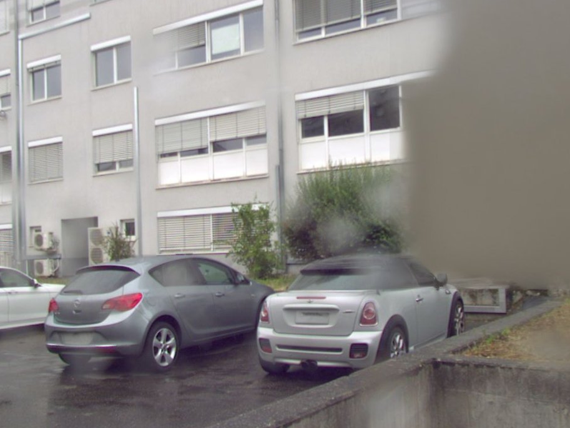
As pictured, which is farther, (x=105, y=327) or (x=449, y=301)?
(x=449, y=301)

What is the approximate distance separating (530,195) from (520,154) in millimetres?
995

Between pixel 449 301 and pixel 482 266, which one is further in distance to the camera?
pixel 482 266

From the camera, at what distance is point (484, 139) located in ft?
53.2

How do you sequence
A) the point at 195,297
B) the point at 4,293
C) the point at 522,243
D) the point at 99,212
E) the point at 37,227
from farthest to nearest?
the point at 37,227 > the point at 99,212 > the point at 522,243 > the point at 4,293 > the point at 195,297

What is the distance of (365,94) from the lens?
17.7m

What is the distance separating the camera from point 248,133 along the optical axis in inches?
759

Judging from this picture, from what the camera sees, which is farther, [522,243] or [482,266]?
[522,243]

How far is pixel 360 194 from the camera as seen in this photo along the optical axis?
12.4 meters

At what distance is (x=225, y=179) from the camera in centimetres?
1964

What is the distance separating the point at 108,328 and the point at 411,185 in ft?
24.3

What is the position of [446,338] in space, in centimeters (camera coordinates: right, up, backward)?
(209, -160, -844)

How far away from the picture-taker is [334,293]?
6.88 meters

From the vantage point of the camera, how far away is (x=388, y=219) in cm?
1218

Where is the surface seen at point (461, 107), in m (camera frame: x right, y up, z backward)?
(4.42, 2.60, -16.47)

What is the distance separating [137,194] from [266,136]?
531 cm

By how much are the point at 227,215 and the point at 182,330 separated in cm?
1254

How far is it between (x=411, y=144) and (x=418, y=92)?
428cm

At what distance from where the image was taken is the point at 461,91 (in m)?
16.5

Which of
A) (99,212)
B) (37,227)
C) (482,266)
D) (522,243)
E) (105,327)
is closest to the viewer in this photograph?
(105,327)

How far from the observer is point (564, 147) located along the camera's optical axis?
1545 centimetres

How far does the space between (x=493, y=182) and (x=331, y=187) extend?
4951 millimetres

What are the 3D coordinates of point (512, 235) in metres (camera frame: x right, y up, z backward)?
(5.49, -0.52, -15.88)
